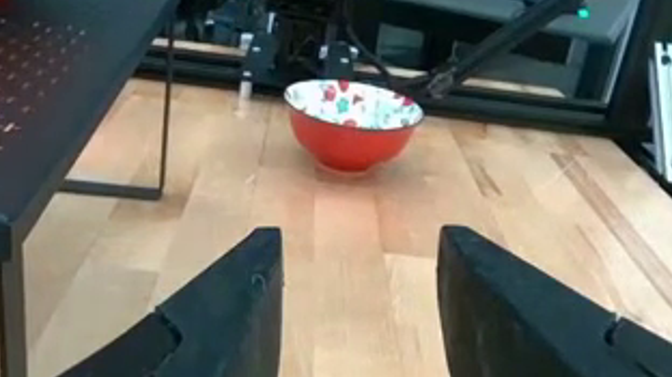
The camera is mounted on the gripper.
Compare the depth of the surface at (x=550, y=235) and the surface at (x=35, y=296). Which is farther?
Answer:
The surface at (x=550, y=235) lies farther out.
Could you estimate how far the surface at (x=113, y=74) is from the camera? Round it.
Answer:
27 cm.
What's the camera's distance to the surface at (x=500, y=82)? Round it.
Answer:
The depth is 83 cm.
